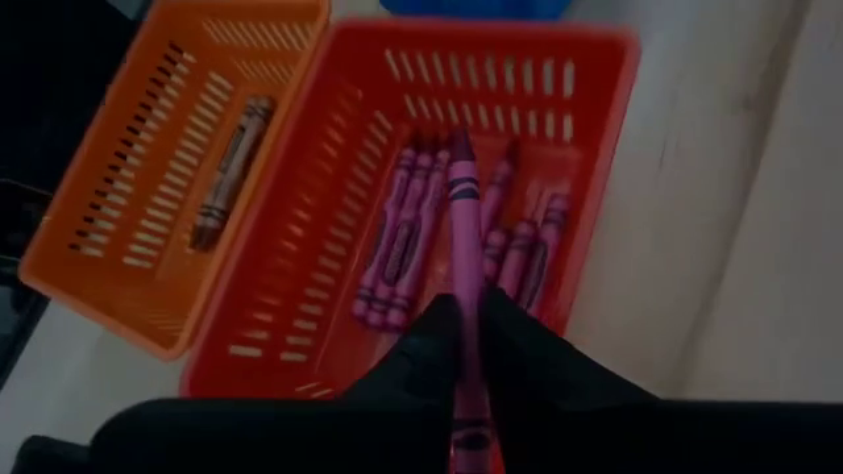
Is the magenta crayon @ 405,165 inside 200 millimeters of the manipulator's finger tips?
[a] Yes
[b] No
[a] Yes
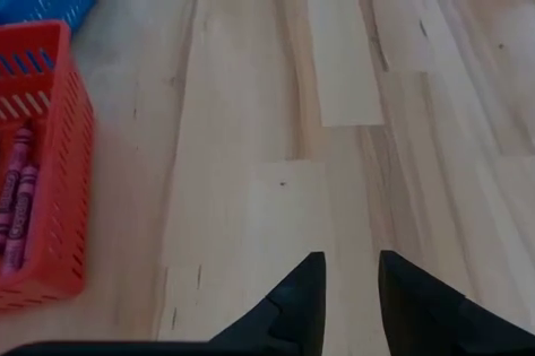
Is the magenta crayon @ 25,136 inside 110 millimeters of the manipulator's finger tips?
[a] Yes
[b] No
[b] No
